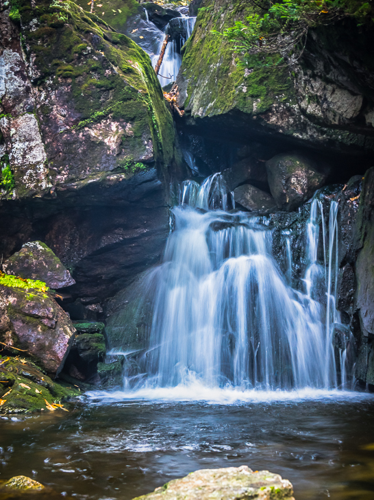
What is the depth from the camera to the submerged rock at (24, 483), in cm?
345.3
